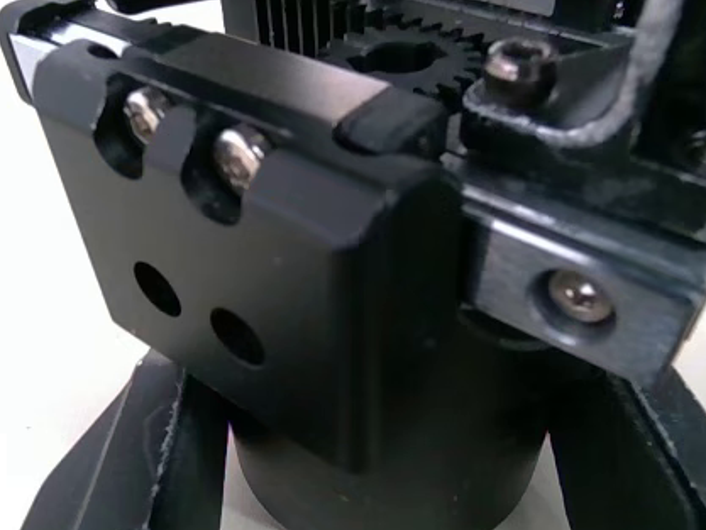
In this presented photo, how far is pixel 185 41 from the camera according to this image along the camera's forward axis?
0.062m

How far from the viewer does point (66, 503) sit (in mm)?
59

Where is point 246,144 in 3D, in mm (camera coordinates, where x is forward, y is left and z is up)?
(52, 8, 9)

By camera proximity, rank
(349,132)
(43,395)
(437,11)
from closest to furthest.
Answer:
(349,132), (437,11), (43,395)

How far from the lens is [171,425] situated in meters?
0.065

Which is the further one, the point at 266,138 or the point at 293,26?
the point at 293,26

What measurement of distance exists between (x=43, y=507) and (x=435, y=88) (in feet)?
0.174

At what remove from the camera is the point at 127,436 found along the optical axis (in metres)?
0.064

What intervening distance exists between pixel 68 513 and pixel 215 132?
0.036 m

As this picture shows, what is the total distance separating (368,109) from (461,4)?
3.0cm

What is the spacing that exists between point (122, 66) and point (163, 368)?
0.103 ft

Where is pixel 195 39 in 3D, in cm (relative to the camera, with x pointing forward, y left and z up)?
(6.2, 1.5, 2.1)

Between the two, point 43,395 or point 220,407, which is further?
point 43,395

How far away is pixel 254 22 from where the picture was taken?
7.5 centimetres

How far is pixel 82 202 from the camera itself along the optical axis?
0.062m

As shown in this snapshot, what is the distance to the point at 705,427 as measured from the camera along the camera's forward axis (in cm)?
6.5

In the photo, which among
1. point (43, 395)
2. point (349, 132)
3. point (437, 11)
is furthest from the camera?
point (43, 395)

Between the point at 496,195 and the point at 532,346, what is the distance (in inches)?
0.58

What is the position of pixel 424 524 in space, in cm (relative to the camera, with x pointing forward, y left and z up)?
(7.8, -0.8, -3.1)

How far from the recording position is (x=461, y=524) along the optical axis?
80 mm

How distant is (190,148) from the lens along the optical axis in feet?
0.173

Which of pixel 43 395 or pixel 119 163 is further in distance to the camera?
pixel 43 395

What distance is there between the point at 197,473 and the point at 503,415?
3.3cm
